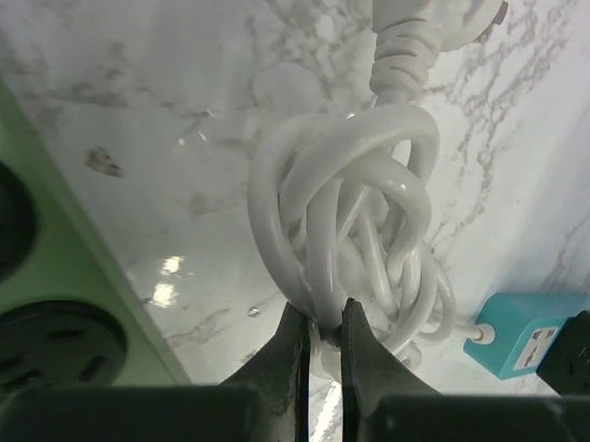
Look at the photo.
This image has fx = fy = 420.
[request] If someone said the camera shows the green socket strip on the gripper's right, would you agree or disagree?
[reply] disagree
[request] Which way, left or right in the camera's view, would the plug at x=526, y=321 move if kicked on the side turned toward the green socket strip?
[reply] right
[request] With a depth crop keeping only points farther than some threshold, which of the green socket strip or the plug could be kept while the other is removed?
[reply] the plug
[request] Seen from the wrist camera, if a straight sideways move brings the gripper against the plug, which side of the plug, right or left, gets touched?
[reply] left
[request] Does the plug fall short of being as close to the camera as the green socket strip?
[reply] yes
